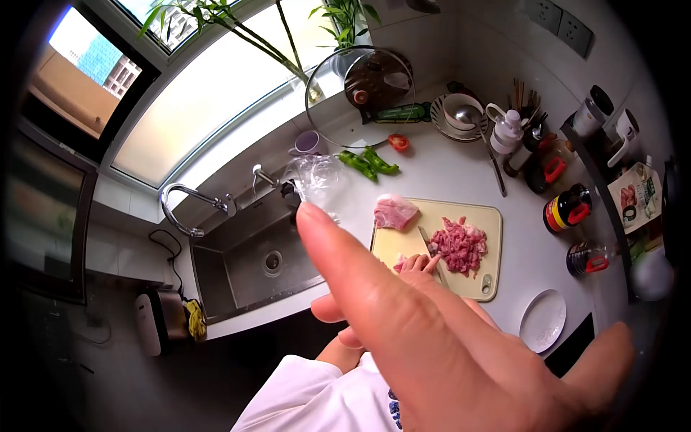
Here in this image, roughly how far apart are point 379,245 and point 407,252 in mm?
84

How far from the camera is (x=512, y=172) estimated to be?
1.824 ft

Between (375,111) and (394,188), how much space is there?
11.78 inches

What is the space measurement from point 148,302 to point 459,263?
1.132m

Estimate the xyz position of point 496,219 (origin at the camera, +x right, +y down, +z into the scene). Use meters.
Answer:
(0.469, 0.022, 0.547)

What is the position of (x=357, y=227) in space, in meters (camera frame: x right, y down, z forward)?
(0.049, 0.045, 0.672)

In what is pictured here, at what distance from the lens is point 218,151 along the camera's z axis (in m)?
0.750

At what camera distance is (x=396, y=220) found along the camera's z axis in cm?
61.3

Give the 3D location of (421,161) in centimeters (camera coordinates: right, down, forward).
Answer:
(26.1, -16.6, 67.3)

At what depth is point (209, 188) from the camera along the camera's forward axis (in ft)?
2.627

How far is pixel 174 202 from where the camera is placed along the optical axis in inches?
34.68

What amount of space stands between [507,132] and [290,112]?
26.84 inches

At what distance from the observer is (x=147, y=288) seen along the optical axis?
676 mm

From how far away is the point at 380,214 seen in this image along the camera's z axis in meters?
0.641

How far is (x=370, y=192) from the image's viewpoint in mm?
697

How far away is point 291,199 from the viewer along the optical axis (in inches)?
33.23
